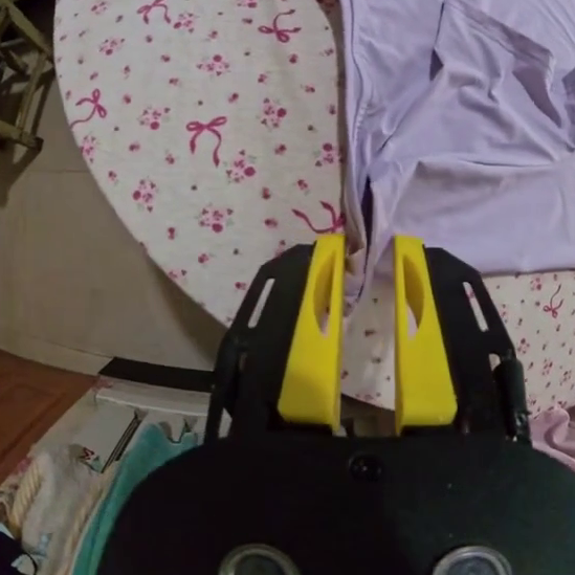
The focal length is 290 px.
From the camera, how far is the light purple short sleeve shirt at (513, 116)? Roughly is fine.
around 7 inches

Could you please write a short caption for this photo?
A gripper with yellow fingers reaches toward a lavender garment lying on a floral-patterned surface.

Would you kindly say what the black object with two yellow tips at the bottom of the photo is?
It is a robotic or hand-held gripper.

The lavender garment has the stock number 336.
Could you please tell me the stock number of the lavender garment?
The lavender garment's stock number is 336.

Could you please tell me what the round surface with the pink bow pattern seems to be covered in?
Printed fabric

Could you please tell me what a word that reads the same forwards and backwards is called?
A palindrome

